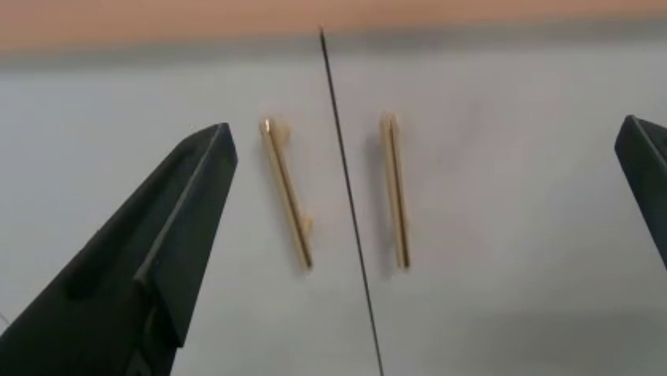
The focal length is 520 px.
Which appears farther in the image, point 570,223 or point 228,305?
point 228,305

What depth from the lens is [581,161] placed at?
1.173ft

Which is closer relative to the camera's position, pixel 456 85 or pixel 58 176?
pixel 456 85

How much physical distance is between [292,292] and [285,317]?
4.5cm

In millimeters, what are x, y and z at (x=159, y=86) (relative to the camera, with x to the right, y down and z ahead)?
(-113, -67, 352)

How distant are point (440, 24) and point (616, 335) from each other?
0.40m

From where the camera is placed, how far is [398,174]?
360mm

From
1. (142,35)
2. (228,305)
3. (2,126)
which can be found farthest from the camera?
(228,305)

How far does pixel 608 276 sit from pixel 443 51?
28.0cm

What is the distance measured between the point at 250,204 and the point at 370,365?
0.28 m

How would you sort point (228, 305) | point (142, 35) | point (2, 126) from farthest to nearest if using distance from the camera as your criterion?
point (228, 305)
point (2, 126)
point (142, 35)

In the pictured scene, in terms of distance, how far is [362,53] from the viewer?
31.9 centimetres

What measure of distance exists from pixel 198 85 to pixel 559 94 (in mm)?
237

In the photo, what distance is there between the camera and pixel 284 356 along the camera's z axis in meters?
0.59

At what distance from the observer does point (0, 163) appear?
0.42 m

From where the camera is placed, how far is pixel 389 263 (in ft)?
1.52

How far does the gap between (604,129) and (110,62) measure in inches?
13.02

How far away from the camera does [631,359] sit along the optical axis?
1.762 feet

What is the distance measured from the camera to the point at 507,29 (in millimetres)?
293

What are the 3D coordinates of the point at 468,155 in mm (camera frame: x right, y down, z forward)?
(99, -24, 367)

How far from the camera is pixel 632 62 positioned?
29.6cm

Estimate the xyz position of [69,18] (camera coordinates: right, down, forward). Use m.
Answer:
(-0.158, -0.103, 0.324)

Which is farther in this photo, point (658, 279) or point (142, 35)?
point (658, 279)
